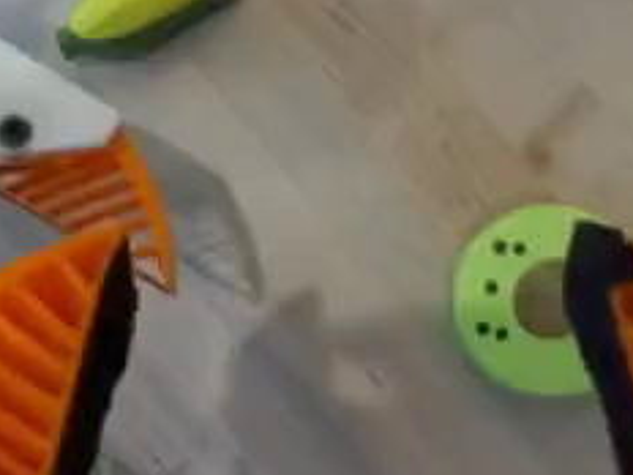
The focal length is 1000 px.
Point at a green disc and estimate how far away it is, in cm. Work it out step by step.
Location: (506, 293)
Endpoints: (519, 391), (528, 208)
Size in pixels = √((528 − 519)² + (391 − 208)²) = 183 px
Real size ≈ 8.2 cm
Depth = focal length × real size ÷ size in pixels = 1000 × 8.2 ÷ 183 = 44.8 cm
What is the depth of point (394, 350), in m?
0.468
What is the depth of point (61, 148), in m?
0.306
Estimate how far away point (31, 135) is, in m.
0.306
